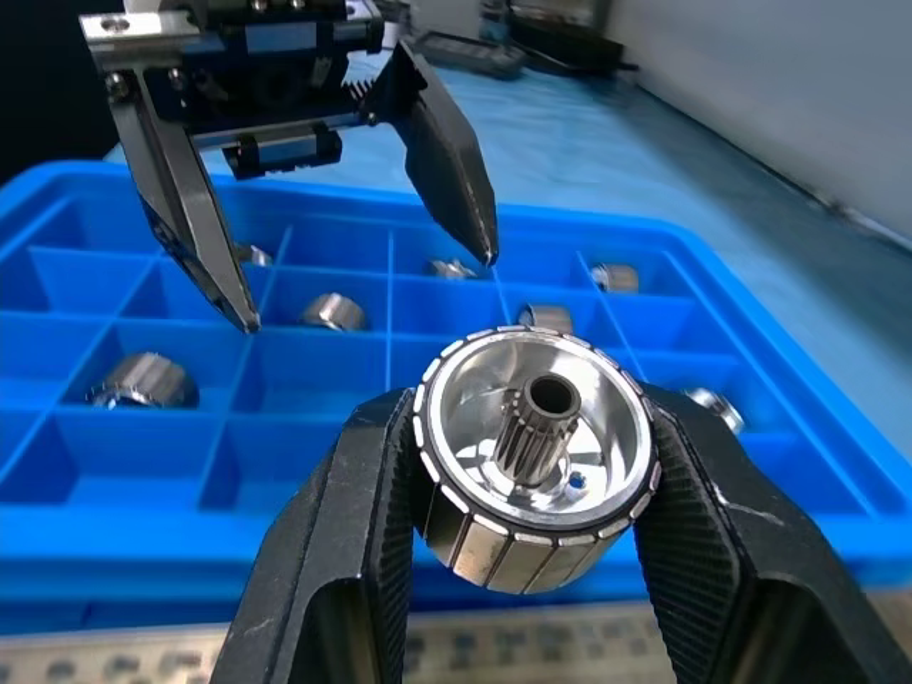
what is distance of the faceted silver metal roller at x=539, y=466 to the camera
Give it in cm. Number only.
8.0
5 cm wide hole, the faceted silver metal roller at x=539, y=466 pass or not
Yes
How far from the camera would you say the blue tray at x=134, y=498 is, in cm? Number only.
18.2
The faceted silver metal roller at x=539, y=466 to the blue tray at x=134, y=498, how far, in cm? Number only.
15.8
